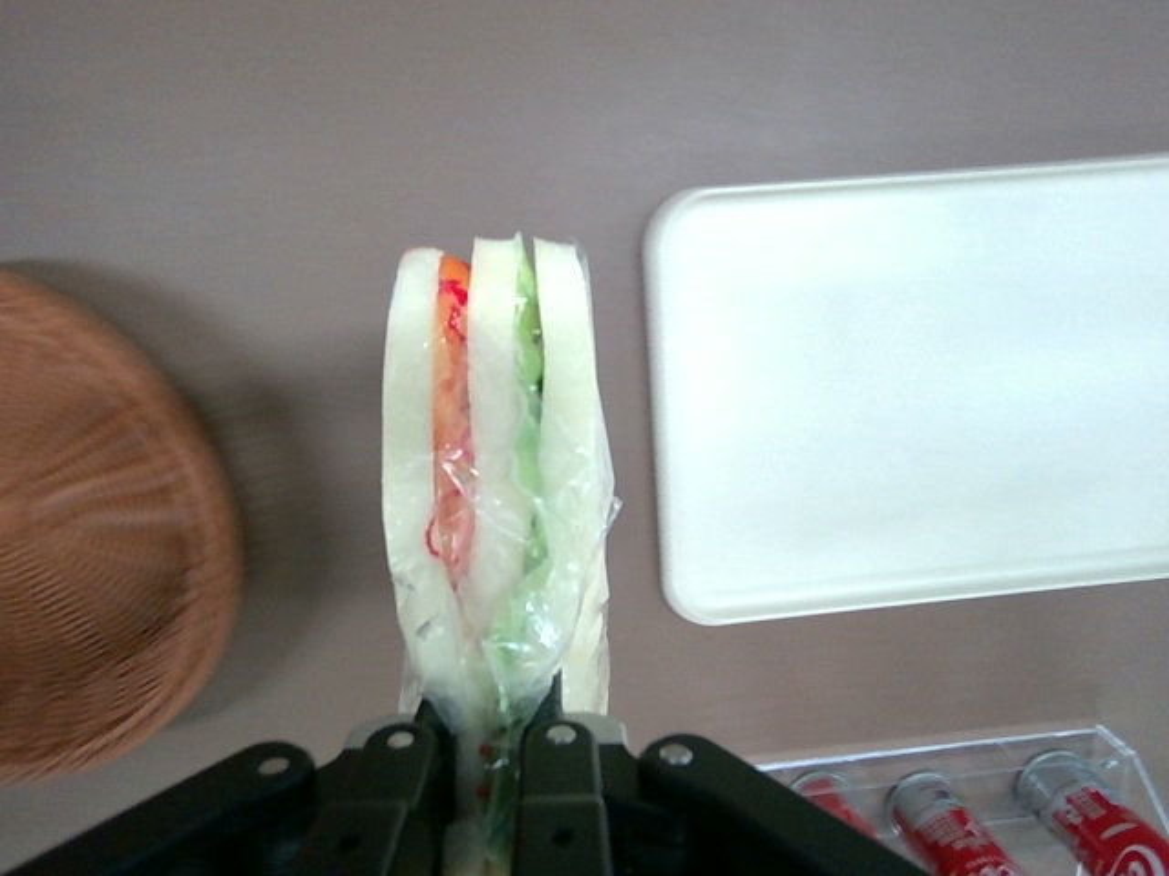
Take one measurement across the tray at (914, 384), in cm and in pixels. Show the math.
Real size ≈ 27.0 cm
Edge pixels: (900, 176), (932, 600)
Size in pixels = √((932 − 900)² + (600 − 176)²) = 425 px
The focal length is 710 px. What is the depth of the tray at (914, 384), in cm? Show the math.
Distance = focal length × real size / size in pixels = 710 × 27.0 / 425 = 45.1 cm
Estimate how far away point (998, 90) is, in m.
0.39
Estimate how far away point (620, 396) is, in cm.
42.6
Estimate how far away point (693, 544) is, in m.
0.45
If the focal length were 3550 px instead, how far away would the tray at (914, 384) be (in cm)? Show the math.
Distance = focal length × real size / size in pixels = 3550 × 27.0 / 425 = 225.5 cm
